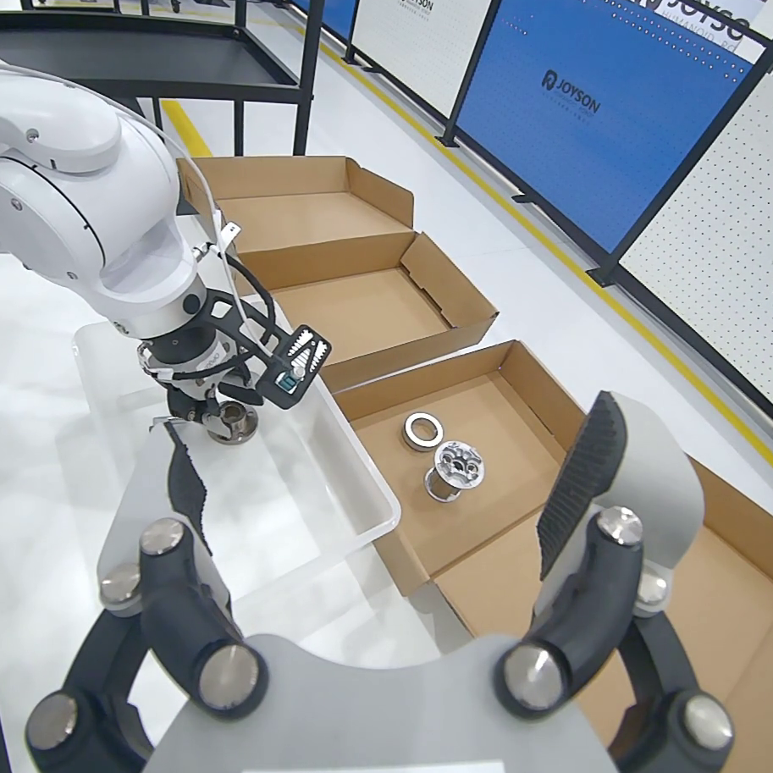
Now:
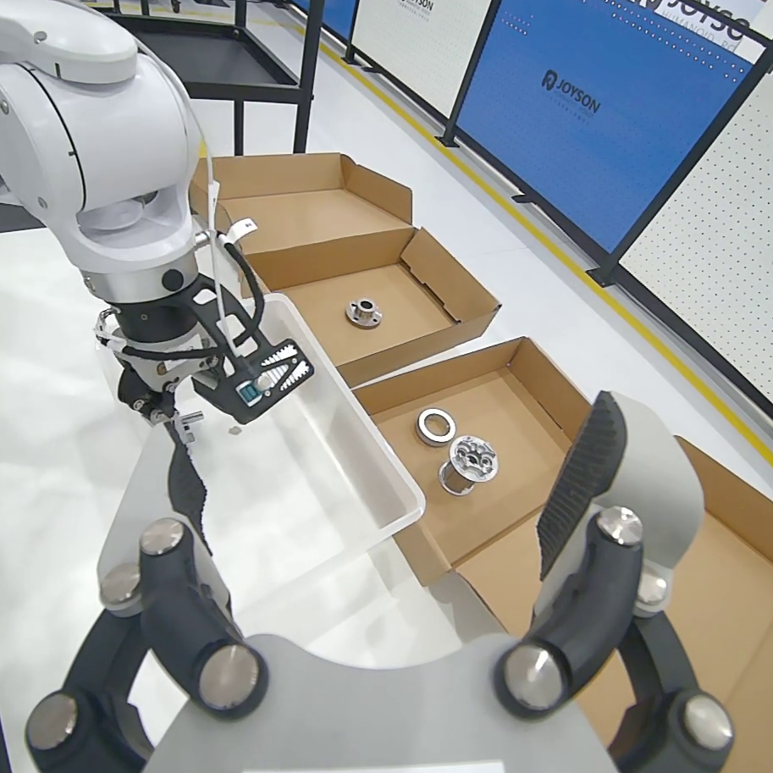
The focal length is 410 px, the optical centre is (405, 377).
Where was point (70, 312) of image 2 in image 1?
[68, 312]
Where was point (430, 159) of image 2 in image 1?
[430, 159]
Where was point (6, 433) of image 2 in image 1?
[5, 434]
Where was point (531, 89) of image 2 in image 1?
[531, 89]
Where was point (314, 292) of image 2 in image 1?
[311, 293]
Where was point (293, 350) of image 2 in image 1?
moved
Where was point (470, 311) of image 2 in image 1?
[467, 316]
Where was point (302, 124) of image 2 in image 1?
[302, 123]
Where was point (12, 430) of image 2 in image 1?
[11, 431]
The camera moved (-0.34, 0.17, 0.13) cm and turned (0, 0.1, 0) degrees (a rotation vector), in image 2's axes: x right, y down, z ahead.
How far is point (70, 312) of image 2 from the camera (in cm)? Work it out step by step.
Match in image 1: (68, 312)
Lens distortion: too large to triangulate
Depth by eye ≈ 46.7 cm
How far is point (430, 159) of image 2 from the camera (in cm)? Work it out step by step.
Match in image 1: (430, 159)
Lens distortion: small
Corrected for the turn = (430, 159) rotated by (0, -0.1, 0) degrees = (429, 159)
Parallax in x = 429 - 430 = -1 px, too small to triangulate
Depth by eye ≈ 211.7 cm
